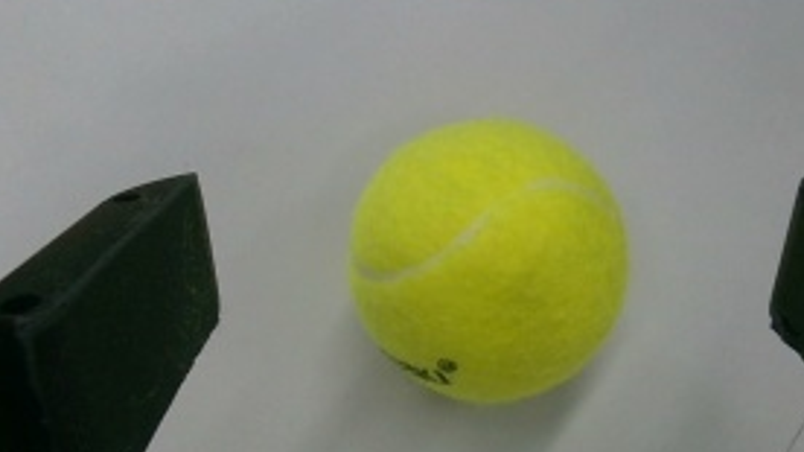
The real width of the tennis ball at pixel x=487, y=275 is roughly 0.059 meters.
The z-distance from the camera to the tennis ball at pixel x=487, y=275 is 0.121 meters.
